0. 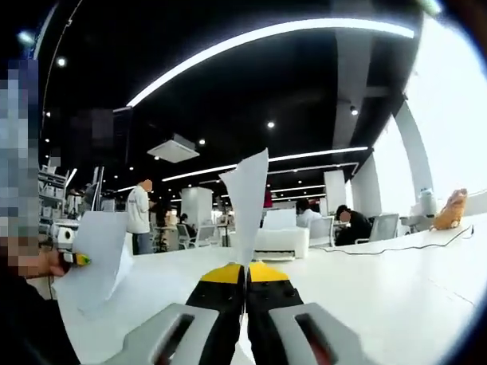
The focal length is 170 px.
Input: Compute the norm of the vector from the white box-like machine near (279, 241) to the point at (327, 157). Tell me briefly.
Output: ~4.63 m
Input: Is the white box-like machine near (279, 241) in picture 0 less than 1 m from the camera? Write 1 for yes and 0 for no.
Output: 1
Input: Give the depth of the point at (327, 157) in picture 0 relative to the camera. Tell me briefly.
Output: Its depth is about 4.63 m.
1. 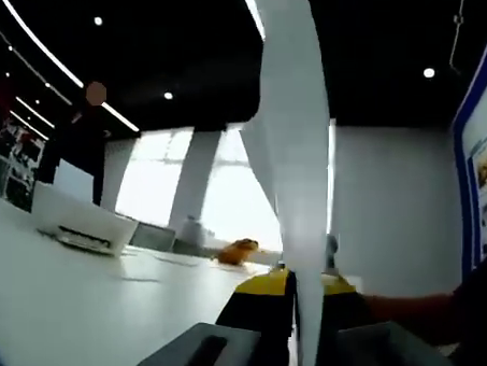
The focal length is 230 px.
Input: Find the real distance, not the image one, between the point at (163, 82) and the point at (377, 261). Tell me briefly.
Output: About 3.63 m apart.
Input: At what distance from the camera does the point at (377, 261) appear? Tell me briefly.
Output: Maybe 1.98 m.
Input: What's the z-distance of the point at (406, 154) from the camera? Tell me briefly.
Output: About 2.18 m.
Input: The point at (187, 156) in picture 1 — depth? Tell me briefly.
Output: Close to 3.60 m.
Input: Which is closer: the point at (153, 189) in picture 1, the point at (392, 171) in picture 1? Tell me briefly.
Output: The point at (392, 171) in picture 1 is nearer the lens.
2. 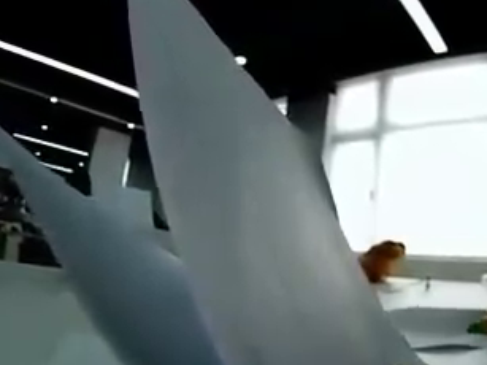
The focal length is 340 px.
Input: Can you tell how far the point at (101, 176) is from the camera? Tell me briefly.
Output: Around 5.20 m.
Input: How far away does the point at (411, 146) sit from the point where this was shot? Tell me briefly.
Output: The depth is 2.54 m.
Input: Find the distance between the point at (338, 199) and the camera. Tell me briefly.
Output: Looks like 2.97 m.
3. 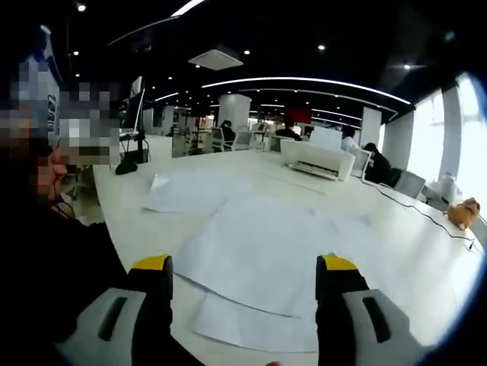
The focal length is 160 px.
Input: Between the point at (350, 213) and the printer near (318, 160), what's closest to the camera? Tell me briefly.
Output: The point at (350, 213) is nearer.
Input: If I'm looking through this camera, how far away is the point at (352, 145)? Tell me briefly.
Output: About 1.61 m.
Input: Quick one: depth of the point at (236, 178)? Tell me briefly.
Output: Estimated at 0.55 m.
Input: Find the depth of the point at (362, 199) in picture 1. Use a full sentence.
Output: The camera is 2.26 m from the point at (362, 199) in picture 1.
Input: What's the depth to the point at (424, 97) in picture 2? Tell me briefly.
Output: Close to 2.55 m.
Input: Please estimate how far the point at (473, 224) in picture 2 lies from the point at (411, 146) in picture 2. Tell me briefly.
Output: They're about 0.86 m apart.
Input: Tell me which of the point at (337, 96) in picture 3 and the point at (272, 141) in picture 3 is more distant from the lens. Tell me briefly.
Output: I'd go with the point at (337, 96) in picture 3.
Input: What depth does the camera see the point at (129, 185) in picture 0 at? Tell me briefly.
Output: Roughly 5.10 m from the viewpoint.
